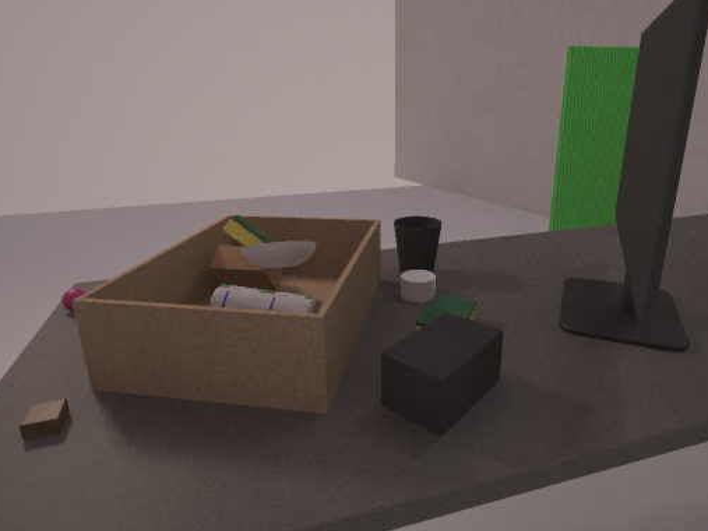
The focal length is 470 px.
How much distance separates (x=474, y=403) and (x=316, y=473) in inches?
7.75

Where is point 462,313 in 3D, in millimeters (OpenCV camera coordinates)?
(161, 72, 698)

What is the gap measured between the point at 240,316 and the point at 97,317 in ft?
0.589

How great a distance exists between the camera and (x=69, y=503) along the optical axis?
44.2cm

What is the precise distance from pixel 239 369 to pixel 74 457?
176 millimetres

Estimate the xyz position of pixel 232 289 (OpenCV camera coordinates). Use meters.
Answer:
(-0.156, 0.032, 0.619)

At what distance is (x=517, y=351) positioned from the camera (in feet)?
2.149

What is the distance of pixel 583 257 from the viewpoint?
998mm

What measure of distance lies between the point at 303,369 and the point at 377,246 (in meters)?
0.369

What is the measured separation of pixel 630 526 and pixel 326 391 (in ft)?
3.788

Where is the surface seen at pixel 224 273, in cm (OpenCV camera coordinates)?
(-22.2, 1.4, 82.2)

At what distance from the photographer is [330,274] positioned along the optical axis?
919 millimetres

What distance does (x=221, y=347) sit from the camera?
542 mm

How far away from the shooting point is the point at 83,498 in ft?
1.467

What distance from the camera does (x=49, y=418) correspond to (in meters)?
0.525

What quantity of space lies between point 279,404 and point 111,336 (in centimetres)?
21.4

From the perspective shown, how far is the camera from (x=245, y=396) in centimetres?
56.0

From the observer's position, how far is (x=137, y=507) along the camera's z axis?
43.5cm
